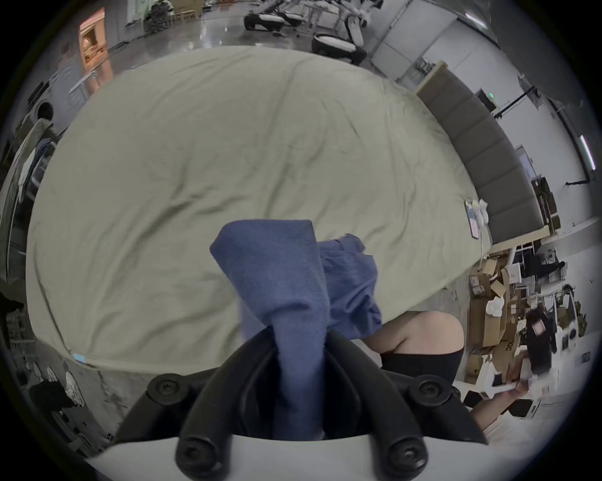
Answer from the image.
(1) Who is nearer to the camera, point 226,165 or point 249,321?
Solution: point 249,321
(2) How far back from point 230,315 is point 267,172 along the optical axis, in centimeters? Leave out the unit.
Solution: 7.6
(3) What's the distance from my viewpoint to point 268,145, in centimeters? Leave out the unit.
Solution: 33.5
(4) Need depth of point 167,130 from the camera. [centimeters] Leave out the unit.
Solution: 27.8
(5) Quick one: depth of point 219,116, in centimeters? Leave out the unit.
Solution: 32.2
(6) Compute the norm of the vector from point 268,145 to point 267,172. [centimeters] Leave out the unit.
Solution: 7.2
